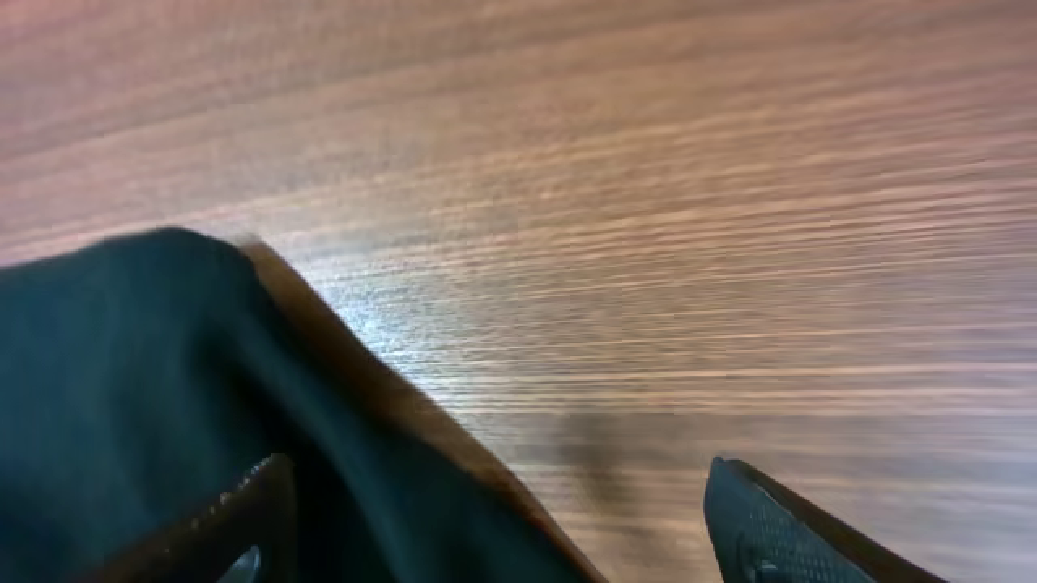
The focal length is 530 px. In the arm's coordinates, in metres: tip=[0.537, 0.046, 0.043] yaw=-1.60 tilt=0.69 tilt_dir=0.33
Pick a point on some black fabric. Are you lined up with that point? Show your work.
Black fabric: pixel (164, 382)
Spot straight below the gripper: (566, 456)
Offset right in the picture ≈ -0.146 m
Offset up in the picture ≈ 0.020 m
Picture right, in the arm's axes = (cos(yaw), sin(yaw)) = (cos(-1.60), sin(-1.60)) = (-0.029, -1.000)
Picture up, in the arm's axes = (-sin(yaw), cos(yaw)) = (1.000, -0.029)
Move = offset right × picture right + offset up × picture up = -0.146 × (-0.029, -1.000) + 0.020 × (1.000, -0.029) = (0.024, 0.145) m
New position = tip + move = (0.537, 0.046) + (0.024, 0.145) = (0.561, 0.191) m
Length of the move = √(0.024² + 0.145²) = 0.147 m
Lined up (within 0.02 m)? 0.147 ≥ 0.02, so no
